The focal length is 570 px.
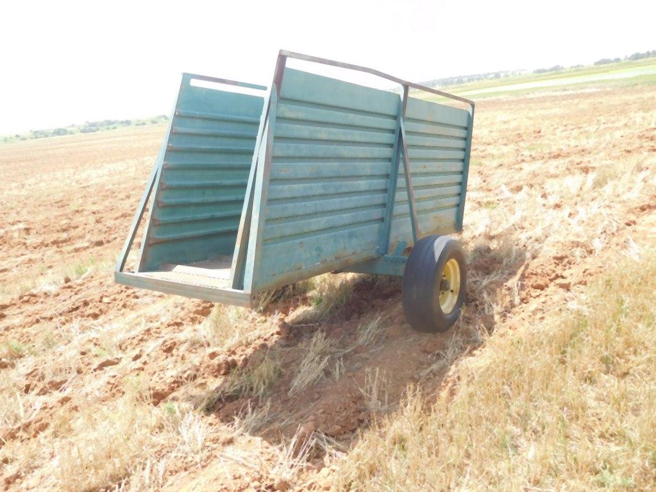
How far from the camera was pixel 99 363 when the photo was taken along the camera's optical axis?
465 centimetres

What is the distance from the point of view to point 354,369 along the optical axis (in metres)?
3.87

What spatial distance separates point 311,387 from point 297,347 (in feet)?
1.84

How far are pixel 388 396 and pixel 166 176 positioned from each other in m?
2.20

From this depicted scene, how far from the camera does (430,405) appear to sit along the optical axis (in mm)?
3290

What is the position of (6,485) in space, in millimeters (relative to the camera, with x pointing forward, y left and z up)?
(3398, 1917, -1424)

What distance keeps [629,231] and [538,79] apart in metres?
74.3

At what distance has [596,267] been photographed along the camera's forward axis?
433cm

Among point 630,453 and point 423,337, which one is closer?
point 630,453

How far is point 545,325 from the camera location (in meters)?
3.71

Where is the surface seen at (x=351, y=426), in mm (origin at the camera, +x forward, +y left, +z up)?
(3253, -135, -1030)

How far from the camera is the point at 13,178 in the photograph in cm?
2512

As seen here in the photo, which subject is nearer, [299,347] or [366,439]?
[366,439]

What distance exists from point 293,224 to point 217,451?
138 centimetres

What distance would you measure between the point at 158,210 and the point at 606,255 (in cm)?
345

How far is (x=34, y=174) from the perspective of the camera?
25569 millimetres

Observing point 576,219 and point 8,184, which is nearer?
point 576,219

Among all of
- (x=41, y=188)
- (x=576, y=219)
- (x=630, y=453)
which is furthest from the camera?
(x=41, y=188)

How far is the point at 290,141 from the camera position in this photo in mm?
3365

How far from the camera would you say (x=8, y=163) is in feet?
123

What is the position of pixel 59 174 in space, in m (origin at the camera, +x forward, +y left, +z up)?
(24.13, 11.37, 3.04)

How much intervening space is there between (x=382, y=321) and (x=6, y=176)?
1056 inches

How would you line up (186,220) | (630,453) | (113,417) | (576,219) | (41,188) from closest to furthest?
1. (630,453)
2. (113,417)
3. (186,220)
4. (576,219)
5. (41,188)
